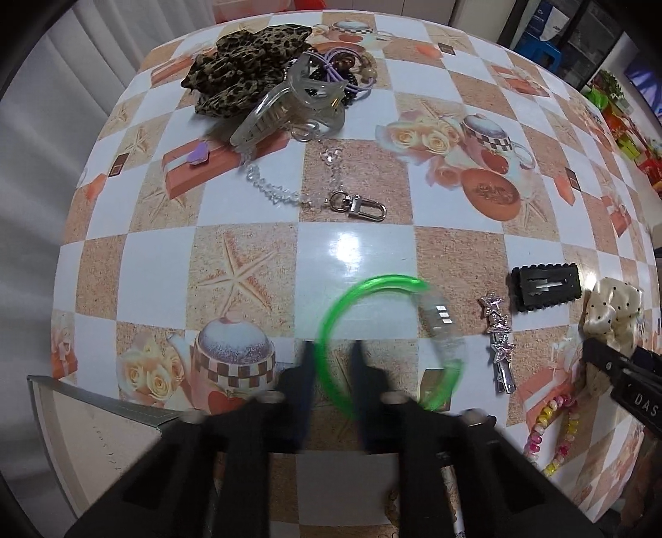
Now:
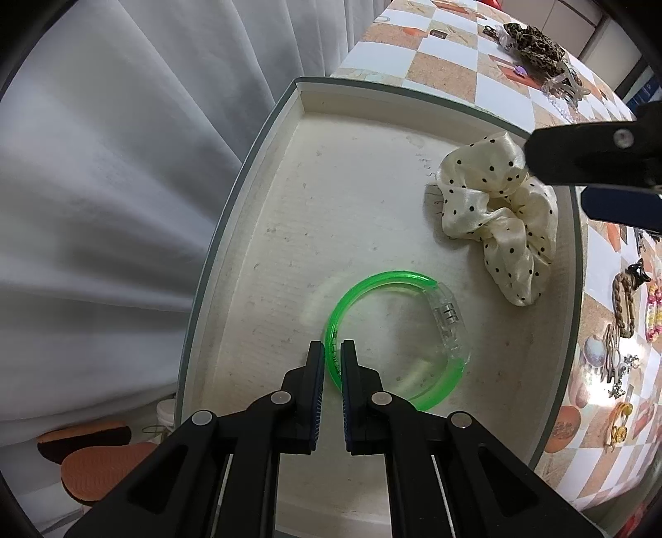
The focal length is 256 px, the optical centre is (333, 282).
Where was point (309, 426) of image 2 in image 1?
on the gripper
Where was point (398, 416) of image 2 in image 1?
on the gripper
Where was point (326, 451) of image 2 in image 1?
out of view
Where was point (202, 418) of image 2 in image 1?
on the gripper
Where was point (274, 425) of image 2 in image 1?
on the gripper
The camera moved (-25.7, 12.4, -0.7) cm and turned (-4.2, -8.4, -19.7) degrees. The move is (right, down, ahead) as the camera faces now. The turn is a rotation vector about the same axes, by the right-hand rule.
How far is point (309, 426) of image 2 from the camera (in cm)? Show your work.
In image 1: it moves with the camera, so can't triangulate
Depth by eye ≈ 7.0 cm
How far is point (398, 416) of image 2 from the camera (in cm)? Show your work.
In image 1: it moves with the camera, so can't triangulate
Depth by eye ≈ 6.7 cm
